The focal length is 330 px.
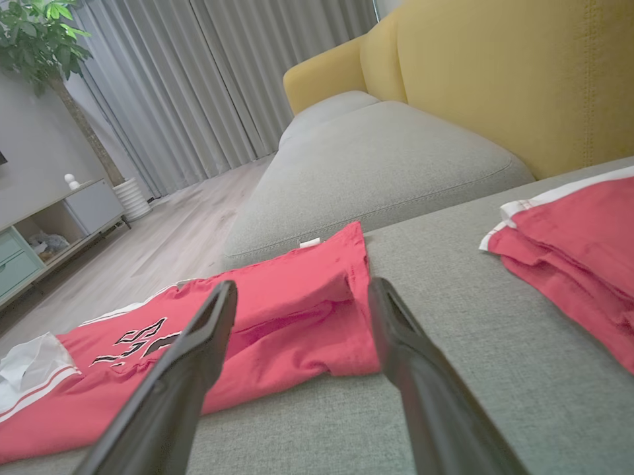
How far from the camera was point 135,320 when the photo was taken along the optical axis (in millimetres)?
367

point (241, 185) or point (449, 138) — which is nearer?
point (449, 138)

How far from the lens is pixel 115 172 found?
9.982ft

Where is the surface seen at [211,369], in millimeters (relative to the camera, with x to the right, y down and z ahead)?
(-26, 33, 77)

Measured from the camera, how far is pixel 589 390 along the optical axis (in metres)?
0.146

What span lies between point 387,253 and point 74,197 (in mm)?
2794

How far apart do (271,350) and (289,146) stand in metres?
1.119

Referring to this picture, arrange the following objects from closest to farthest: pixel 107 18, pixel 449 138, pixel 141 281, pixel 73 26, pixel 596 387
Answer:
pixel 596 387 < pixel 449 138 < pixel 141 281 < pixel 73 26 < pixel 107 18

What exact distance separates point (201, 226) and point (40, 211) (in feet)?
4.309

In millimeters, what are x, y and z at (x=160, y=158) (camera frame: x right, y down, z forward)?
(-1780, -899, 3670)

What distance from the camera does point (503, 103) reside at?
600 mm

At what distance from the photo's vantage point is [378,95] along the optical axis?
196.3 centimetres

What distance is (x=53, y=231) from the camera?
236.3 centimetres

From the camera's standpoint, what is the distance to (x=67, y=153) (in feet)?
9.282

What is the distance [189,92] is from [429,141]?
11.180 feet

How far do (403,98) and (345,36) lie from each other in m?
2.127

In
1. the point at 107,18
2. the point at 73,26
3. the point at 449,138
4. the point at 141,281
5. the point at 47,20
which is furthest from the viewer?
the point at 107,18

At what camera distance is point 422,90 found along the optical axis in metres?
1.129

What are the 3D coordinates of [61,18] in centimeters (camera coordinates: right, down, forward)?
(-219.3, -189.3, 270.6)

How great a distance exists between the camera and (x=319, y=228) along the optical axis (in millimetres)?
547

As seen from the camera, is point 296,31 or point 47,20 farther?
point 296,31

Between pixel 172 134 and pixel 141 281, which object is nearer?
pixel 141 281

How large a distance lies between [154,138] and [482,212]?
394.9 cm
